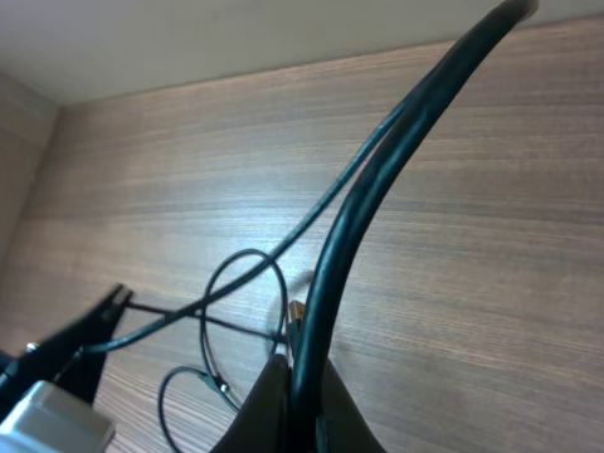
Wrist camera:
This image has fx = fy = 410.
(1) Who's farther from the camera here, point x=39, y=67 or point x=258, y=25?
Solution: point x=39, y=67
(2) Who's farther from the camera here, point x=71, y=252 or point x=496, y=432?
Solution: point x=71, y=252
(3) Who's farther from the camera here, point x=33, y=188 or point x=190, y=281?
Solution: point x=33, y=188
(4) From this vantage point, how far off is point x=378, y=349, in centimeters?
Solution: 44.5
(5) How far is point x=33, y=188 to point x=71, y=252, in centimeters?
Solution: 25.6
